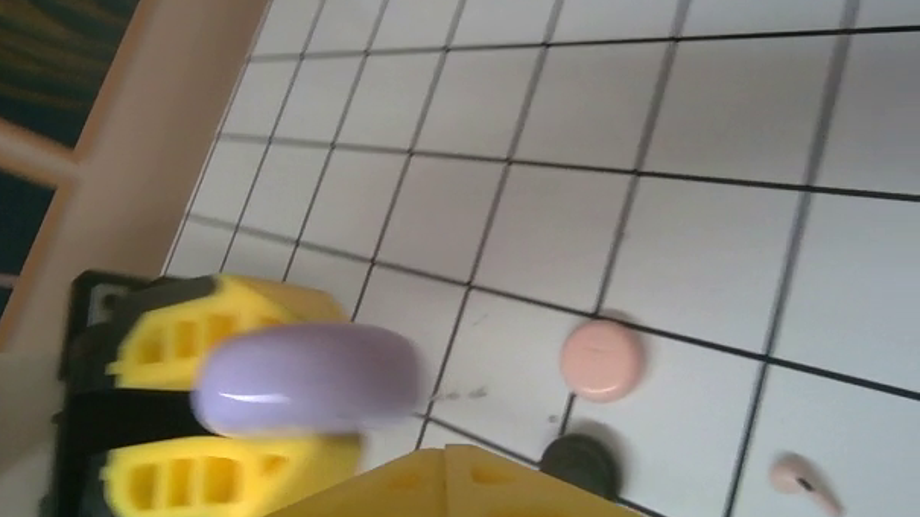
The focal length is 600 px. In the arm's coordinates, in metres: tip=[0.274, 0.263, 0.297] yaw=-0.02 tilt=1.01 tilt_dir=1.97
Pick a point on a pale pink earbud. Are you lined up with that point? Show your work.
Pale pink earbud: at (793, 475)
Where the gripper would land if lowered vertically: (743, 503)
Offset right in the picture ≈ 0.026 m
Offset up in the picture ≈ 0.013 m
Picture right, in the arm's axes = (cos(yaw), sin(yaw)) = (cos(-0.02), sin(-0.02)) = (1.000, -0.020)
Picture up, in the arm's axes = (-sin(yaw), cos(yaw)) = (0.020, 1.000)
Move = offset right * picture right + offset up * picture up = 0.026 * (1.000, -0.020) + 0.013 * (0.020, 1.000) = (0.026, 0.012) m
Goal = tip + move = (0.274, 0.263) + (0.026, 0.012) = (0.300, 0.275) m
Length of the move = sqrt(0.026^2 + 0.012^2) = 0.029 m
Lined up (within 0.02 m)? 0.029 >= 0.02, so no
